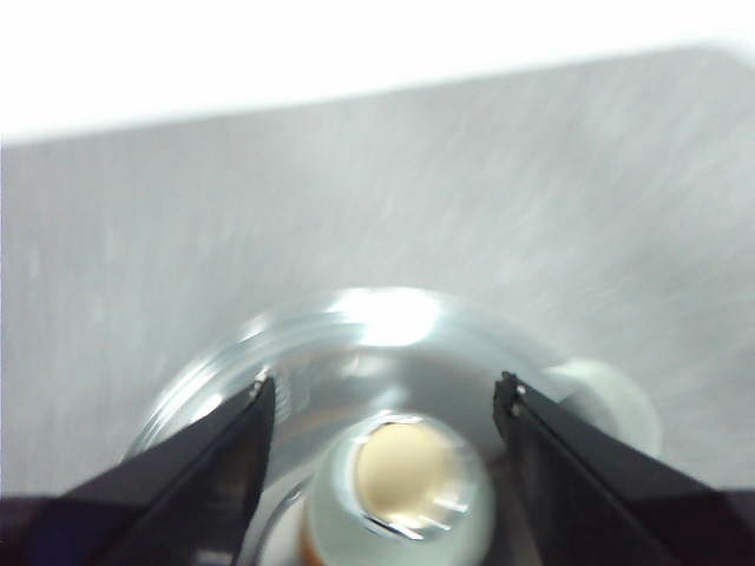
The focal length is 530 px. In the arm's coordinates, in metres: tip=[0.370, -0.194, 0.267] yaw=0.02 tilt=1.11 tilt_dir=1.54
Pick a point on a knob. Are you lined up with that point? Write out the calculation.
Knob: at (401, 473)
Where the gripper would land if lowered straight down: (371, 494)
Offset right in the picture ≈ 0.010 m
Offset up in the picture ≈ 0.006 m
Picture right, in the arm's axes = (cos(yaw), sin(yaw)) = (cos(0.02), sin(0.02)) = (1.000, 0.020)
Picture up, in the arm's axes = (-sin(yaw), cos(yaw)) = (-0.020, 1.000)
Move = offset right · picture right + offset up · picture up = 0.010 · (1.000, 0.020) + 0.006 · (-0.020, 1.000) = (0.010, 0.006) m
Target = tip + move = (0.370, -0.194) + (0.010, 0.006) = (0.380, -0.188) m
Length of the move = √(0.010² + 0.006²) = 0.012 m
Lined up (within 0.02 m)? 0.012 < 0.02, so yes
